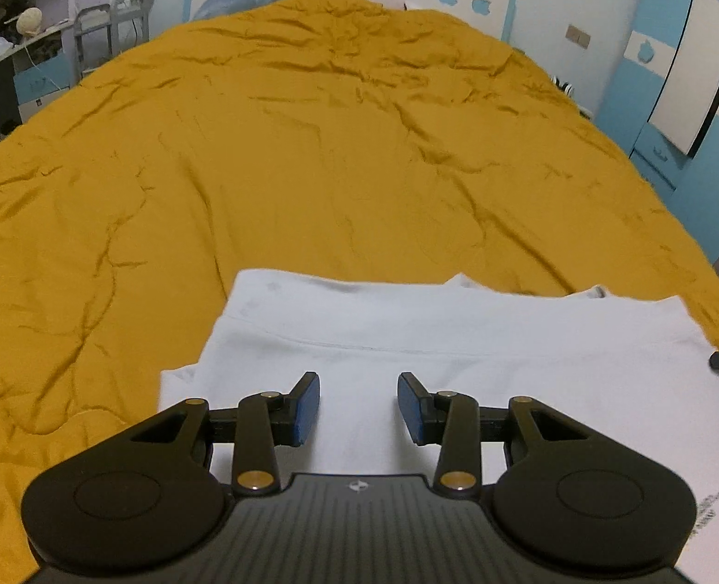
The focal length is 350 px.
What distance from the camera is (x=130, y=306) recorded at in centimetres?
19.9

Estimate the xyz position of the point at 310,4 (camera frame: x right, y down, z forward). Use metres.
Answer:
(-0.163, -0.989, 0.874)

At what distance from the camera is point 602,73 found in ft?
4.503

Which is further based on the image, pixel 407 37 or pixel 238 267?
pixel 407 37

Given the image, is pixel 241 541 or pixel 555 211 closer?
pixel 241 541

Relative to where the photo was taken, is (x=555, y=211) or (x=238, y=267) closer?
(x=238, y=267)

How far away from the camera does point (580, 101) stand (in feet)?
5.040

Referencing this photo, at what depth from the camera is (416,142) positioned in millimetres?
433

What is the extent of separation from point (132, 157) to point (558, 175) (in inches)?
23.35

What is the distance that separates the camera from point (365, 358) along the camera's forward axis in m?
0.194

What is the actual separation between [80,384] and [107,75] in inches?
28.78

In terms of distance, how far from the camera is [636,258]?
0.339 m

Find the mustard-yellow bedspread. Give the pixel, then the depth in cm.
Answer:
[310, 151], 37.0 cm

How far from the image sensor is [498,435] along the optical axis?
0.315ft

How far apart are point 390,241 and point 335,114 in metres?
0.292

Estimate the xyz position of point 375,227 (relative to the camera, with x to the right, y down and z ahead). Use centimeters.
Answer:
(1.3, -5.5, 29.3)

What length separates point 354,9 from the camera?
897 millimetres

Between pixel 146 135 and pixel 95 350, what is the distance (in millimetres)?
339

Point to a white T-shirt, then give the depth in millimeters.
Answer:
(449,350), 204 millimeters
